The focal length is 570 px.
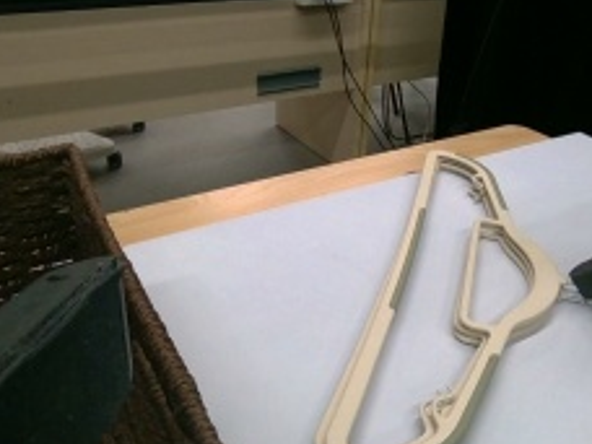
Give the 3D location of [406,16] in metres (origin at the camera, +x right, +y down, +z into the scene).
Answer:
(0.350, -0.647, 1.792)

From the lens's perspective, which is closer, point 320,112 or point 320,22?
point 320,22

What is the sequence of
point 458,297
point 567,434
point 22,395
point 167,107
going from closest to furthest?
point 22,395 < point 567,434 < point 458,297 < point 167,107

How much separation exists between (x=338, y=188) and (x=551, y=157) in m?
0.26

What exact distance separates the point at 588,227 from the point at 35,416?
0.55 meters

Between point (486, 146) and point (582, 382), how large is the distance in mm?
431

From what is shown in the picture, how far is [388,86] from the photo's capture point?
6.606 ft

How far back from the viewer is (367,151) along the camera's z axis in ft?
6.44

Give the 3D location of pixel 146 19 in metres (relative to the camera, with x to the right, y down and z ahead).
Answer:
(-0.369, -0.503, 1.437)

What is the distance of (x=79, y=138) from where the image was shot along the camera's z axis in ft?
6.36

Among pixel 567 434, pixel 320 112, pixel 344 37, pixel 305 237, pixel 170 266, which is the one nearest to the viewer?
pixel 567 434

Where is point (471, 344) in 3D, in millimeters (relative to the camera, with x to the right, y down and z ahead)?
(121, 84, 381)

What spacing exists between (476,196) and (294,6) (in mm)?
1201

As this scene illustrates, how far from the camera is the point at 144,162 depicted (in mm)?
2047

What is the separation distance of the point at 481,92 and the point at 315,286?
1.30 m

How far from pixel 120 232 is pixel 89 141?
152.5 cm

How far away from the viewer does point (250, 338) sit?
0.39 meters

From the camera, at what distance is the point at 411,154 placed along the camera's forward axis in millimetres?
707

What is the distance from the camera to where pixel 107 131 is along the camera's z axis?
2254 mm

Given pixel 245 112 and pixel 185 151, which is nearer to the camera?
pixel 185 151

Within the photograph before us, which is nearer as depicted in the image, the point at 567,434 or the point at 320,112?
the point at 567,434

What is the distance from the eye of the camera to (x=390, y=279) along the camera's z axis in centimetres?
43.4

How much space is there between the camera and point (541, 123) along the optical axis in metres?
1.49
